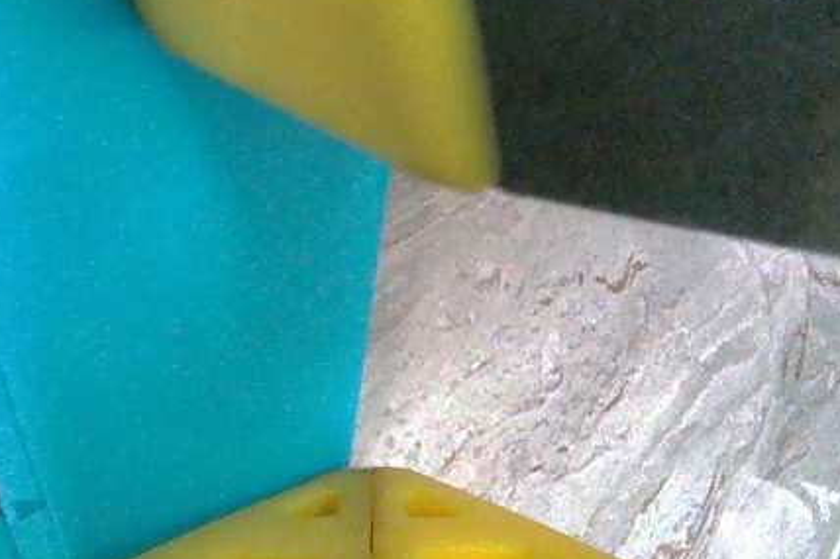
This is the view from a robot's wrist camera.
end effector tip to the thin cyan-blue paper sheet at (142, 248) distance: 0.04 m
